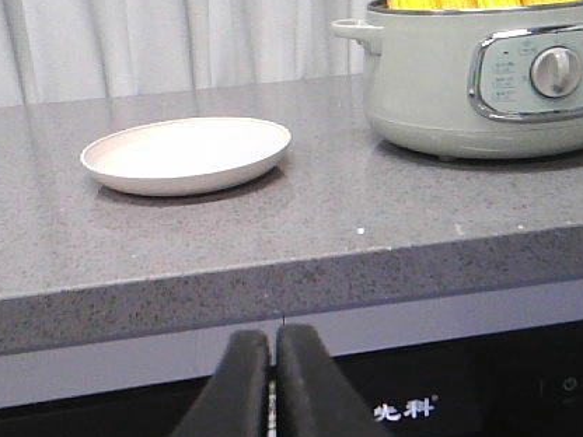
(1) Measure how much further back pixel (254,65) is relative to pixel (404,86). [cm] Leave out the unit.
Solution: 45.6
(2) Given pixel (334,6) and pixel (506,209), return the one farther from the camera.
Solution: pixel (334,6)
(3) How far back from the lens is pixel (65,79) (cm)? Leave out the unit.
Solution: 102.2
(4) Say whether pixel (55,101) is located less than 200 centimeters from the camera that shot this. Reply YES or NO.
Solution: YES
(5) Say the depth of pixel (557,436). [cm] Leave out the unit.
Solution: 57.6
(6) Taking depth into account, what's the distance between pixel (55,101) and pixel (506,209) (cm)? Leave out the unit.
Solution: 73.4
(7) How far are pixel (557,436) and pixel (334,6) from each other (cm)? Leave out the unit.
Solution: 70.5
